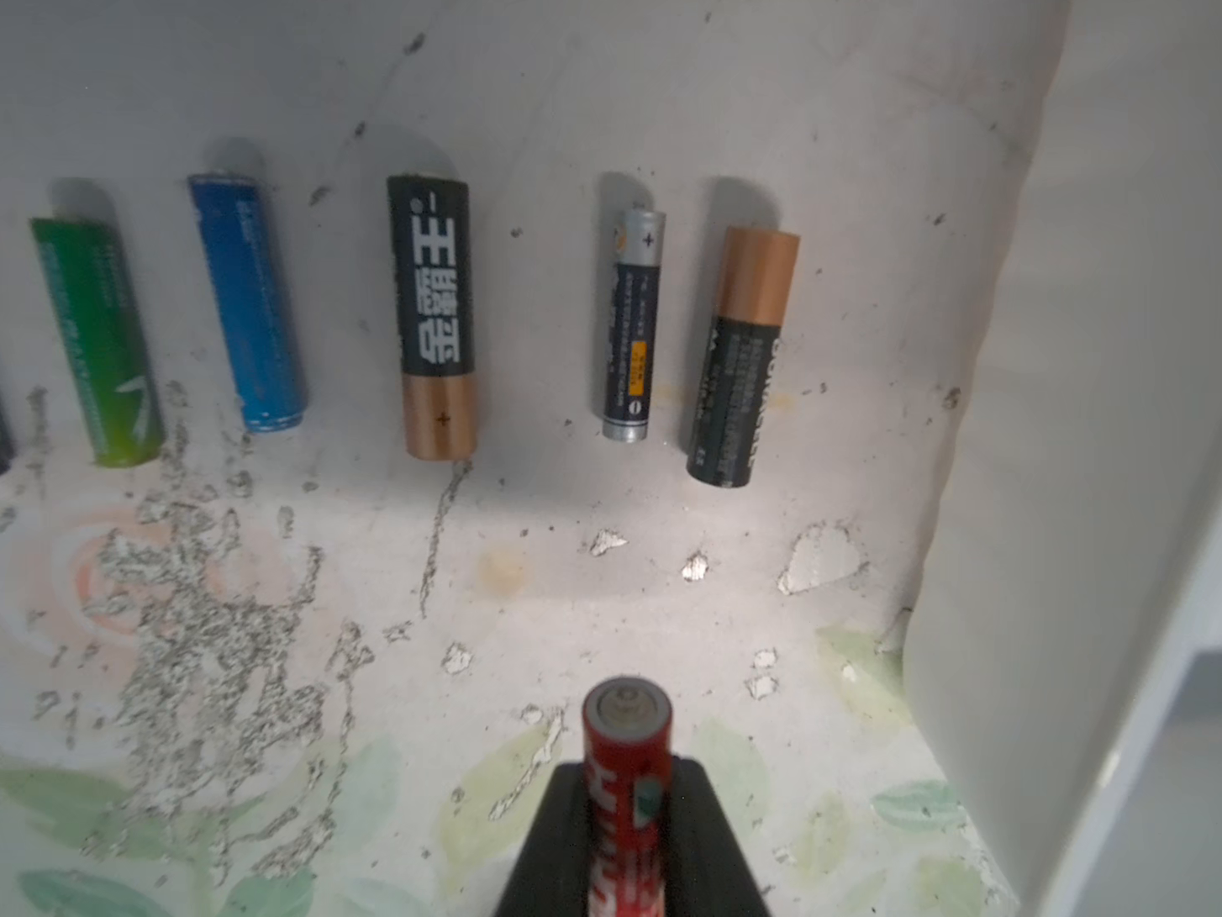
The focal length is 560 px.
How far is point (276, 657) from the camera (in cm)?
14.1
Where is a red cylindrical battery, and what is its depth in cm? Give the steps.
Position in the image: (624, 708)
Edges: (589, 796), (666, 796)
Span in the image = 666 - 589 = 77 px
Actual span ≈ 1.1 cm
Depth = focal length · actual span / span in the image = 560 · 1.1 / 77 = 8.0 cm
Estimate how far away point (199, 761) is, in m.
0.148
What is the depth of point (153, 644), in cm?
13.7
